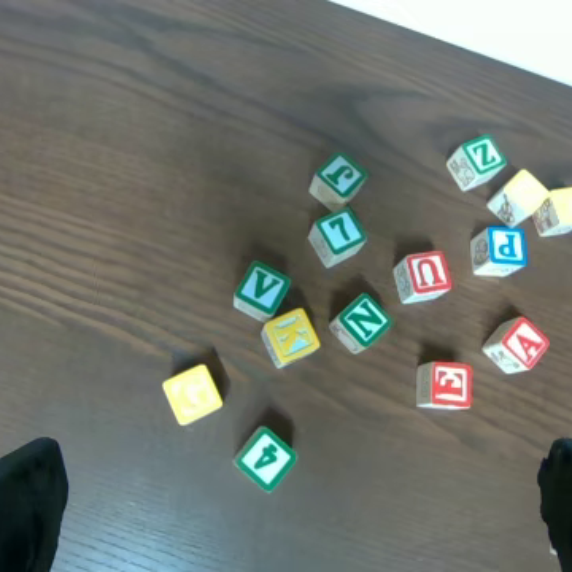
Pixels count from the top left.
the cropped cube near x=515, y=347 est. width:
4.0 cm.
